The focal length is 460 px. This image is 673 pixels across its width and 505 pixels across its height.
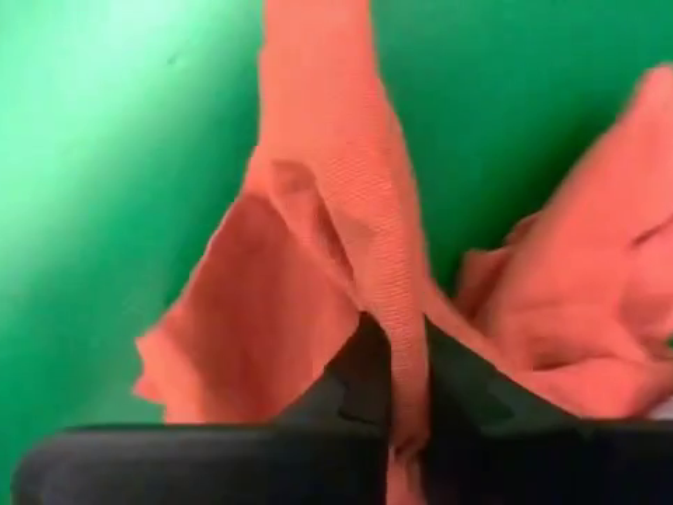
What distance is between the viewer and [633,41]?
0.128 m

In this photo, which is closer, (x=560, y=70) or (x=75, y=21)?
(x=75, y=21)

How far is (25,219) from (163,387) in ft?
0.190

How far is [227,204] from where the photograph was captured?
0.410 ft

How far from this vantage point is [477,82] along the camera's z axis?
0.409ft

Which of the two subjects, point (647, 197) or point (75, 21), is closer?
point (75, 21)

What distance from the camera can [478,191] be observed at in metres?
0.135

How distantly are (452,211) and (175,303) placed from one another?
0.085 m

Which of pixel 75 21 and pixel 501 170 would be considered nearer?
pixel 75 21

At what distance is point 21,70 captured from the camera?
106 millimetres

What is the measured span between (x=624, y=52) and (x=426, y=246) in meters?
0.080

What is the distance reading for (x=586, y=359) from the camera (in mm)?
135

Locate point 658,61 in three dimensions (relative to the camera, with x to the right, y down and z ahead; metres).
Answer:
(0.095, -0.057, 0.130)

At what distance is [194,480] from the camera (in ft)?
0.119

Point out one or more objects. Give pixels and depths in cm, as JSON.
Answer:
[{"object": "rust-orange towel", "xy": [391, 303], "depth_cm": 8.5}]

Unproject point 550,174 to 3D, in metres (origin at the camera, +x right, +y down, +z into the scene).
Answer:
(0.066, -0.024, 0.137)

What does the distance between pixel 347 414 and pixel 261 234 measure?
72 millimetres

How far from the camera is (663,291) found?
0.464 ft
